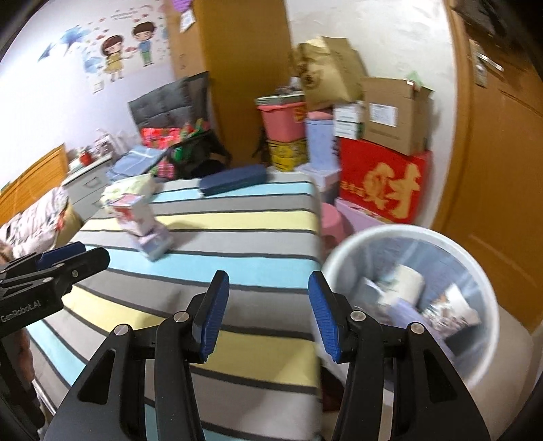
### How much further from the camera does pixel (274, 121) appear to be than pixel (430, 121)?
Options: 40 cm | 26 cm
40 cm

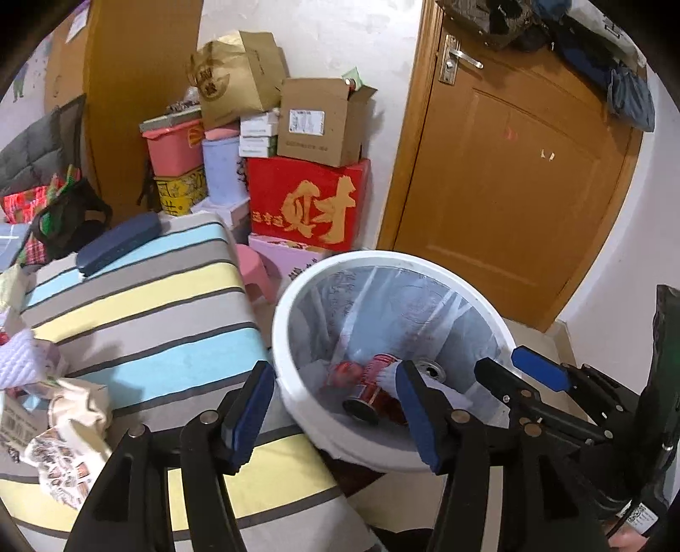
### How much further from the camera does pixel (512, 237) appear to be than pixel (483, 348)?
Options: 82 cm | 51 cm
51 cm

